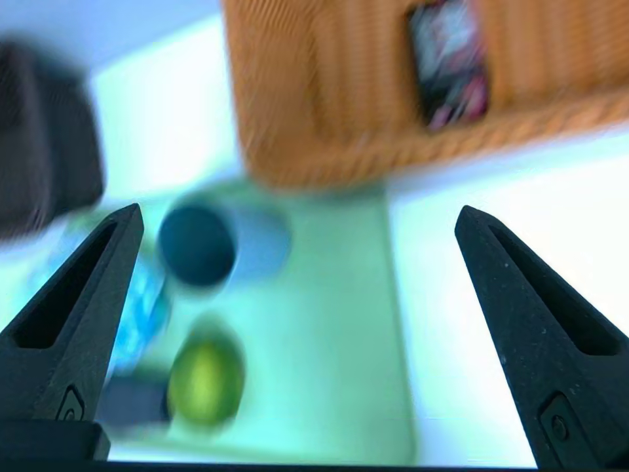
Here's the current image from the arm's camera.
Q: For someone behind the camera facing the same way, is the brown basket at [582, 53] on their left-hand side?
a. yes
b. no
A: b.
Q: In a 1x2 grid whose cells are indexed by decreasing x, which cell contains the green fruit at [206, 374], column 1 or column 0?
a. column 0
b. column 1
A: b.
